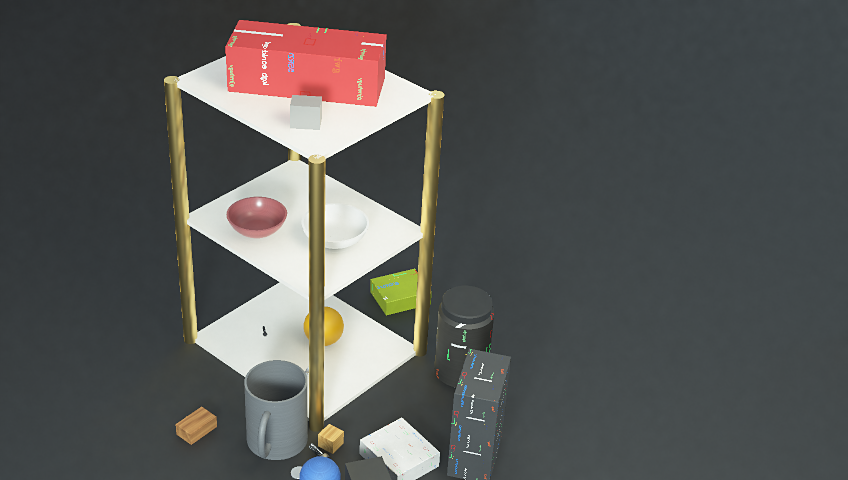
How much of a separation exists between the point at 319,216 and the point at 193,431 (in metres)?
0.403

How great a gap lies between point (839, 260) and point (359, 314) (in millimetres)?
865

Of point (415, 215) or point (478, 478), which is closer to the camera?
point (478, 478)

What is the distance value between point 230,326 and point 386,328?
0.247m

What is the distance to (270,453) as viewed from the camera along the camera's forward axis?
6.015 ft

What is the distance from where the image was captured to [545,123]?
2.624 metres

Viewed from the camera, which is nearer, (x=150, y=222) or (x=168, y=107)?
(x=168, y=107)

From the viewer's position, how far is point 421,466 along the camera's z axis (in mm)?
1816

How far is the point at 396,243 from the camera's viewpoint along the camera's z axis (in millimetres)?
1874

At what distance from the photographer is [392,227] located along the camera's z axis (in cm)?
190.5

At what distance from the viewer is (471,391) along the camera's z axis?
5.721ft

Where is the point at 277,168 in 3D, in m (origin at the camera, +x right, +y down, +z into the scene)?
(-0.227, -0.111, 2.016)

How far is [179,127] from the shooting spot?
5.904 feet

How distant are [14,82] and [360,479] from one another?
133.6 centimetres

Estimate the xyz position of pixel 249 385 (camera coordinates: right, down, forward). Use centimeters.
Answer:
(-24.6, 20.5, 183.2)

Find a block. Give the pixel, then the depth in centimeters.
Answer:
[305,112], 166.4 centimeters

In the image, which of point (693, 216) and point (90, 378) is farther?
point (693, 216)

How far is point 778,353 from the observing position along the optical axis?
6.836 feet
